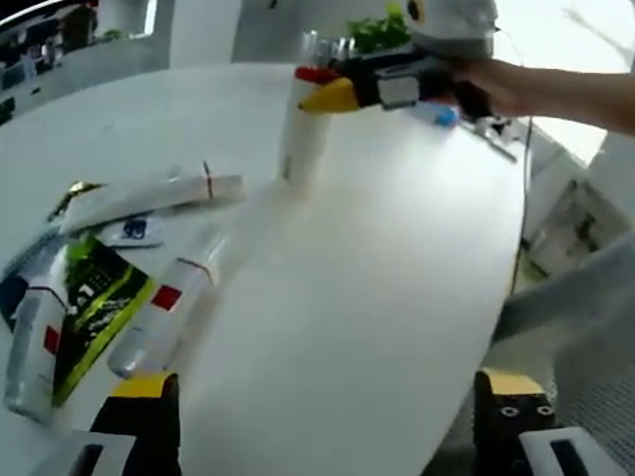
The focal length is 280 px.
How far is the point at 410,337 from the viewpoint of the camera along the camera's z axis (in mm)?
187

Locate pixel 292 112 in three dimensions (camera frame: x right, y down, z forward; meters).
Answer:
(-0.023, -0.116, 0.240)

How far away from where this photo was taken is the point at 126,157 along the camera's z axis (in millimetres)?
295

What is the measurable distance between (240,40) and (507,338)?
139.96 inches

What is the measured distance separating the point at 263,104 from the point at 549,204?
6.623 feet

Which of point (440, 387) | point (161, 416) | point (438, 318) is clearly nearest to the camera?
point (161, 416)

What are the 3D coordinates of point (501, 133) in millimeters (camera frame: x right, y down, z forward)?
(877, -515, 1068)

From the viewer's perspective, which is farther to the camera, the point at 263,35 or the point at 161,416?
the point at 263,35

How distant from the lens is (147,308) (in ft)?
0.431

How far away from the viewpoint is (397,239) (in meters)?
0.271

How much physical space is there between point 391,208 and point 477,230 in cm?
12.8

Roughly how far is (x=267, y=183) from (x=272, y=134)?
149 millimetres

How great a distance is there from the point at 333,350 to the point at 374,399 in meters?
0.041

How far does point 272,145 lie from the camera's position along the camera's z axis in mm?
376

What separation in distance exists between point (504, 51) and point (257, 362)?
235.2 centimetres

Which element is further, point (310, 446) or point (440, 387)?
point (440, 387)

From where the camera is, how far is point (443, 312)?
0.211 metres

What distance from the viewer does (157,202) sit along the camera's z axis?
0.725ft

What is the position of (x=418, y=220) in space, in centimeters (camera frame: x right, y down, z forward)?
(11.5, -2.1, 30.7)

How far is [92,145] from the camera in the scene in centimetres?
31.0

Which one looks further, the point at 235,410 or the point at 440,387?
the point at 440,387

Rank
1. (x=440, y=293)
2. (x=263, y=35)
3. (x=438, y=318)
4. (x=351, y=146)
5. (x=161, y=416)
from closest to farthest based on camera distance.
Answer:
(x=161, y=416) < (x=438, y=318) < (x=440, y=293) < (x=351, y=146) < (x=263, y=35)

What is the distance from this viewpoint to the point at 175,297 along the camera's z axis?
0.141 m
